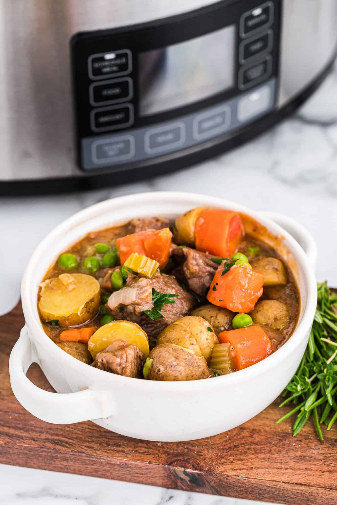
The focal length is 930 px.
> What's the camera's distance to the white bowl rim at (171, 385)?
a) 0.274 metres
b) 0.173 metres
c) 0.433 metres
c
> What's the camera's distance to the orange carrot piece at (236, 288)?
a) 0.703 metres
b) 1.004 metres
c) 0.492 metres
c
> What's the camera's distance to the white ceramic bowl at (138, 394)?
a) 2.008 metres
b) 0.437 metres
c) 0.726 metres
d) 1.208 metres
b
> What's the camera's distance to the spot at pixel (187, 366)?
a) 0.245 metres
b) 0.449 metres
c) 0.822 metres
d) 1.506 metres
b
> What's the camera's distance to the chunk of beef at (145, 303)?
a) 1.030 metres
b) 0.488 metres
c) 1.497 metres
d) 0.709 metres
b
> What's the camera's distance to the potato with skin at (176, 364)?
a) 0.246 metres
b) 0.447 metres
b
